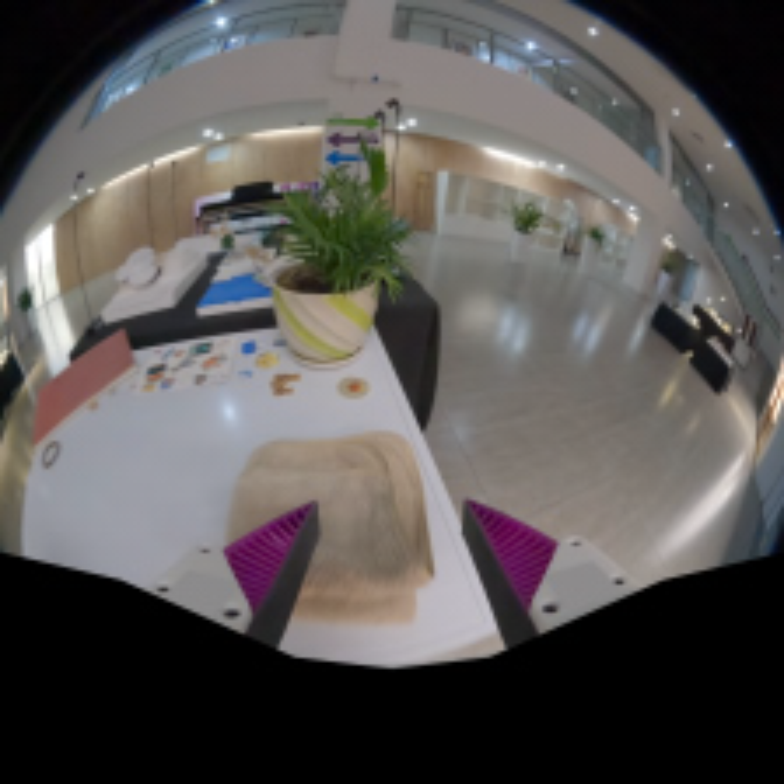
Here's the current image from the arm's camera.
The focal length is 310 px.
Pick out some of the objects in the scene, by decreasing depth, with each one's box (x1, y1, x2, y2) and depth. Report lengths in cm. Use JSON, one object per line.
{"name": "potted green plant", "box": [581, 224, 606, 270], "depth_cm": 458.8}
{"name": "potted green plant", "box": [511, 200, 546, 259], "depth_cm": 405.4}
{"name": "blue folder", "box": [196, 273, 273, 308], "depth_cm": 75.4}
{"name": "sticker sheet", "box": [136, 336, 234, 392], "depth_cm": 51.4}
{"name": "round wooden coaster", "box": [340, 378, 371, 399], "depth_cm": 49.0}
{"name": "potted green plant", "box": [270, 144, 413, 368], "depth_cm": 39.0}
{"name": "beige towel", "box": [228, 430, 434, 623], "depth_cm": 27.0}

